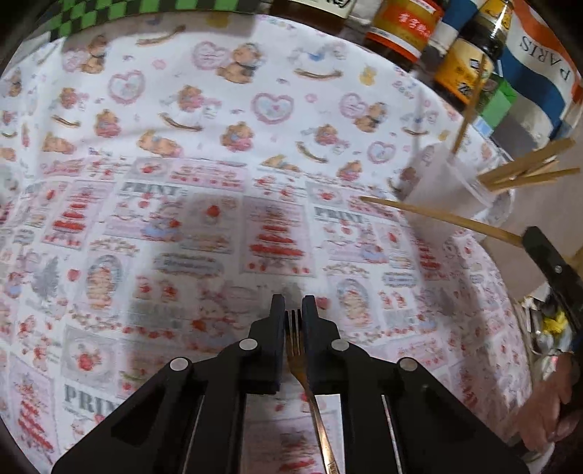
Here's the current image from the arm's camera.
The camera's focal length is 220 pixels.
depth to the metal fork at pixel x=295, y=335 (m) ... 0.12
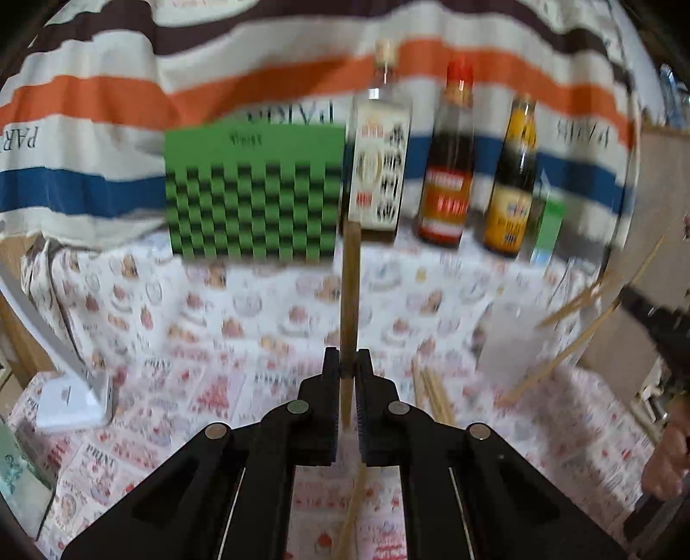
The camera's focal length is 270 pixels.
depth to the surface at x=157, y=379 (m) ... 0.26
